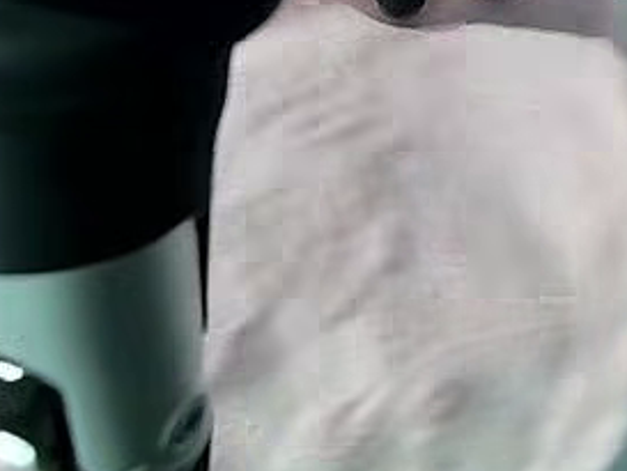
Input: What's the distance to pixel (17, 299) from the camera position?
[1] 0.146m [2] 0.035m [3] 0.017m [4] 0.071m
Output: [4]
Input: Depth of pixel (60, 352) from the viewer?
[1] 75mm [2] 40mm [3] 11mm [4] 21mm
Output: [1]
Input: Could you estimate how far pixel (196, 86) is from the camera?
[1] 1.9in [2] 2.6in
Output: [2]
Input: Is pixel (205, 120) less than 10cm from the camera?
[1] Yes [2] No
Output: [1]
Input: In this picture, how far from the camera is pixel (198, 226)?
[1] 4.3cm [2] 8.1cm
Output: [2]
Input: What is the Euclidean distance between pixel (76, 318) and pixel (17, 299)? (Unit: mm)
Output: 5mm.
